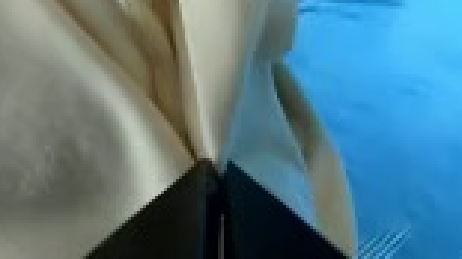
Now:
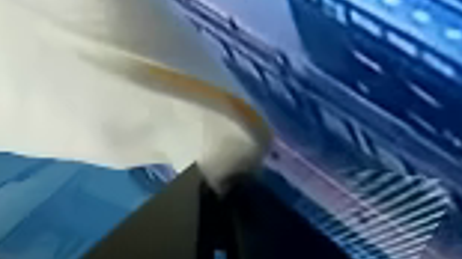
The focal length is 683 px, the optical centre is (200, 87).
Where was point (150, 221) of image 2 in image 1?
on the gripper
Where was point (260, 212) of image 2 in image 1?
on the gripper
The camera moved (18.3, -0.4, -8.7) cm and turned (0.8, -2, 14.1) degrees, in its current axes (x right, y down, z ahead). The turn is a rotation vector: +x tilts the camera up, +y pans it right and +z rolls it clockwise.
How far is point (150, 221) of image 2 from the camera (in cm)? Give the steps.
Same point in image 1: it moves with the camera, so can't triangulate
Estimated depth ≈ 12.6 cm
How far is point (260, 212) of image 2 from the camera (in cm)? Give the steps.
Same point in image 1: it moves with the camera, so can't triangulate
Estimated depth ≈ 13.1 cm
